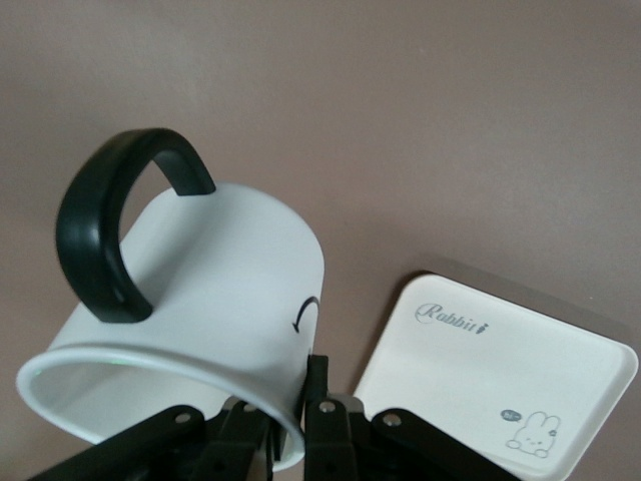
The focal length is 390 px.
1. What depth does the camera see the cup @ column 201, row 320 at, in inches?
4.5 inches.
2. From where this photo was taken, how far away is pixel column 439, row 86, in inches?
15.5 inches.
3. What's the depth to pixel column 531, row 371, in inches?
18.6 inches.
